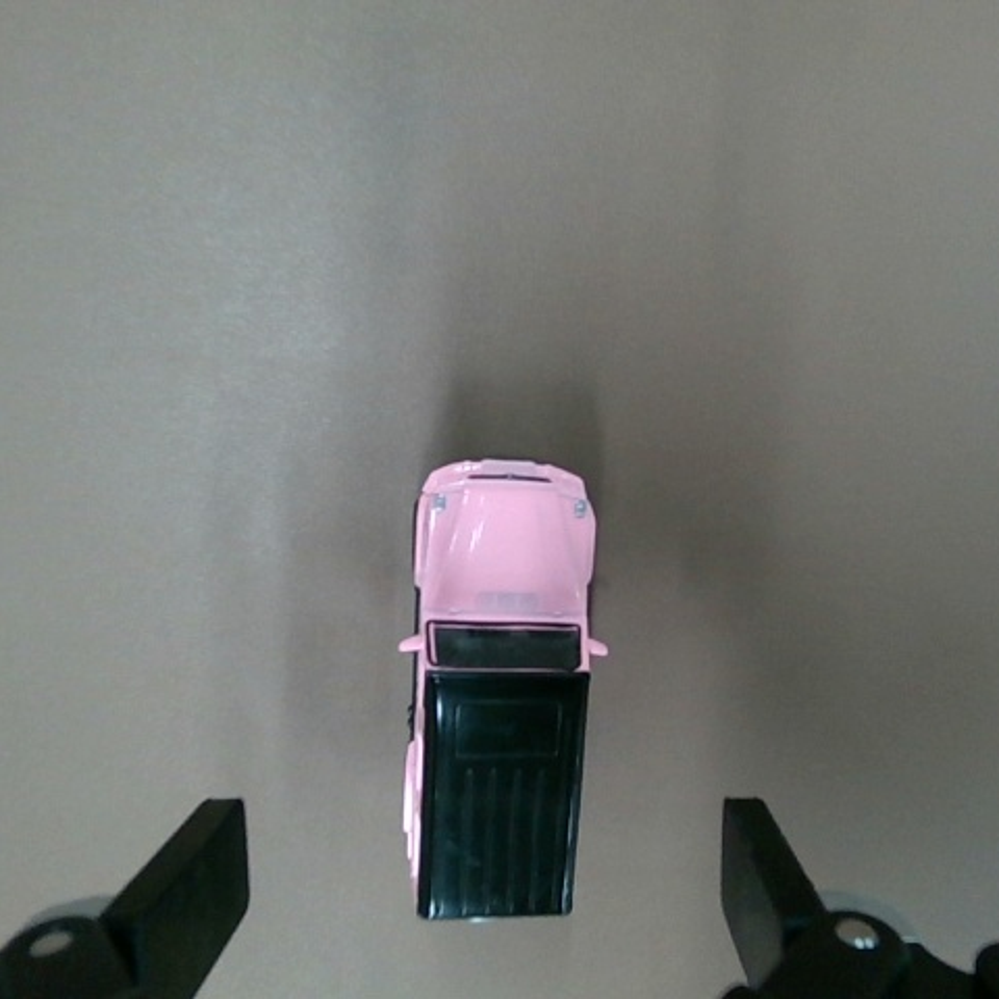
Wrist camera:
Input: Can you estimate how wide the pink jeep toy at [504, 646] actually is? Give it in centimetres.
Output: Approx. 4.5 cm
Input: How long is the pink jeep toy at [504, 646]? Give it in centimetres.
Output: Approx. 12.3 cm
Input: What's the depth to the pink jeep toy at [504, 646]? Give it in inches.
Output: Approx. 8.4 in
